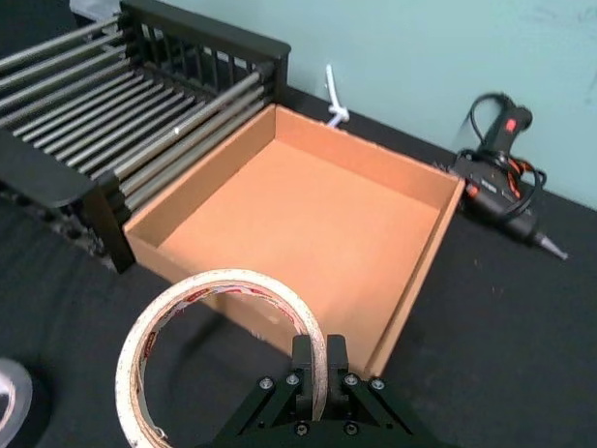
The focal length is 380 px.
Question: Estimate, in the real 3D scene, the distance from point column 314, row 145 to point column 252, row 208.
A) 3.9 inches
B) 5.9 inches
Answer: A

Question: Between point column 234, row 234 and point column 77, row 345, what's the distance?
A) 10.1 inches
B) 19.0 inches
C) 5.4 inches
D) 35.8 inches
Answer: C

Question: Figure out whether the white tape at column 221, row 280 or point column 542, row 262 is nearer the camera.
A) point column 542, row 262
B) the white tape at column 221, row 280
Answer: B

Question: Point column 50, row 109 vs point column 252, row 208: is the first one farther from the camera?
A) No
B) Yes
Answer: B

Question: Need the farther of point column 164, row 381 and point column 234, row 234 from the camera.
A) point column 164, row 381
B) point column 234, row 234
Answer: B

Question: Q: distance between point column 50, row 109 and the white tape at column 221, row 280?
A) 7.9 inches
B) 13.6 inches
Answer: B

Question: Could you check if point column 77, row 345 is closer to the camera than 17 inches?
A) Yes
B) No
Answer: A

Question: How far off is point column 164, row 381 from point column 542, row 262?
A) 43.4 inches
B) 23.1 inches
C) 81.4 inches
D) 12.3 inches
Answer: D

